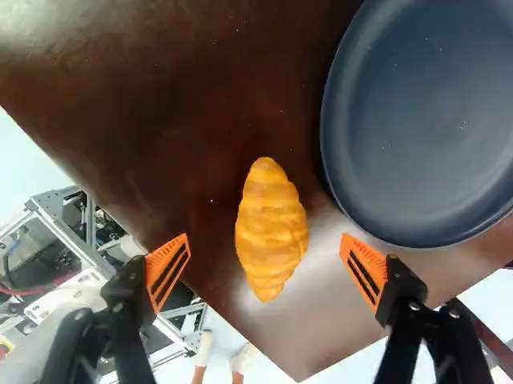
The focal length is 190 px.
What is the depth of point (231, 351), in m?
1.364
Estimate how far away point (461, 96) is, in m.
0.173
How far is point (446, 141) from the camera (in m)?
0.186
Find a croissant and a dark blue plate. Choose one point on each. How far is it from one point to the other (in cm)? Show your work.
Croissant: at (271, 231), depth: about 15.6 cm
Dark blue plate: at (418, 116), depth: about 17.6 cm
Offset in the image plane: about 17.4 cm
Depth offset = 17.6 - 15.6 = 2.0 cm
Straight-line distance = sqrt(offset in the image plane^2 + depth offset^2) = sqrt(17.4^2 + 2.0^2) = 17.5 cm
